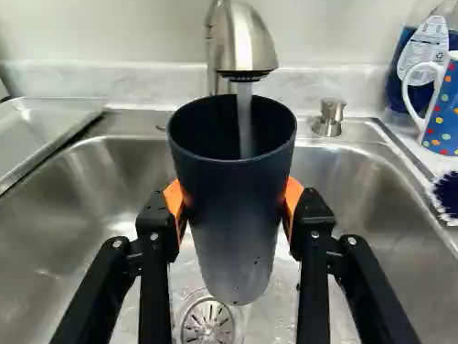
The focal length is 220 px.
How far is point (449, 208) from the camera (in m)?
0.233
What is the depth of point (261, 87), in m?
0.459
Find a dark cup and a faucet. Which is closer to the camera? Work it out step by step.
Dark cup: at (235, 196), depth ≈ 10.9 cm
Faucet: at (240, 55), depth ≈ 15.2 cm
Depths: 10.9 < 15.2
Answer: dark cup
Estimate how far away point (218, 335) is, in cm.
33.8
